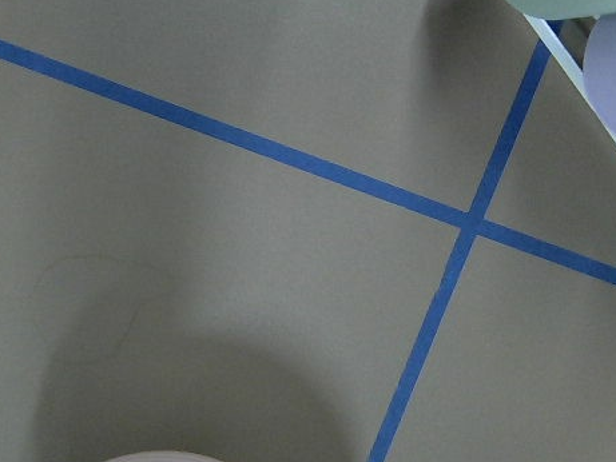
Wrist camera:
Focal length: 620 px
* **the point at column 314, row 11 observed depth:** 34.3 cm
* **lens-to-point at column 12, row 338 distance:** 36.0 cm
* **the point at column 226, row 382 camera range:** 37.3 cm
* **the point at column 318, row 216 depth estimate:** 36.2 cm
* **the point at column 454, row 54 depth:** 35.3 cm
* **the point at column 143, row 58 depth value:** 34.0 cm
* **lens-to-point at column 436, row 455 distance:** 39.1 cm
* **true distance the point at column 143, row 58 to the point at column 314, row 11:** 10.0 cm
